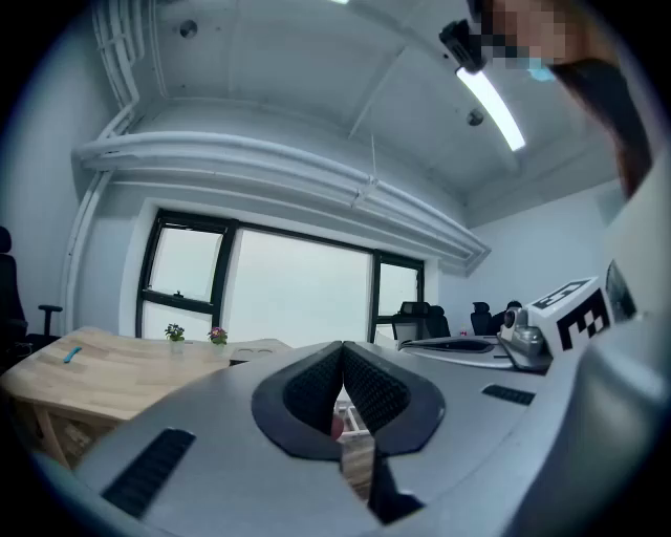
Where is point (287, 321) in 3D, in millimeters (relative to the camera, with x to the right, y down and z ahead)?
(-506, 554, 1518)

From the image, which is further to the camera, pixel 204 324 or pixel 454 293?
pixel 454 293

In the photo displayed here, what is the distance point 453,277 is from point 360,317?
1.708 meters

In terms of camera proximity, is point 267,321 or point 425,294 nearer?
point 267,321

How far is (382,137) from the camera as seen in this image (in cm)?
176.7

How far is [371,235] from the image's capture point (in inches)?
65.67

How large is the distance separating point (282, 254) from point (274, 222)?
339 mm

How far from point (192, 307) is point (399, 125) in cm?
309.7

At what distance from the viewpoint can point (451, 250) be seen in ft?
7.457

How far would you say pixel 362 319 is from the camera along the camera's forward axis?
6.020ft

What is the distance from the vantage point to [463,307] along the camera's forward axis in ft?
7.379

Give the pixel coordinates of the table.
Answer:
(84, 367)

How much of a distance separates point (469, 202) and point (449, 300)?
206.7cm

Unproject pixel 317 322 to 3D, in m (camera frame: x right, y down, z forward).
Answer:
(-0.219, 0.595, 1.629)

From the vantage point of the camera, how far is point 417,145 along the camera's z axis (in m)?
1.777

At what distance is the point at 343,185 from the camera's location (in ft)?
3.969

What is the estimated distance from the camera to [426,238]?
202.1 cm

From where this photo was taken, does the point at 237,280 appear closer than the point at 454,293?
Yes
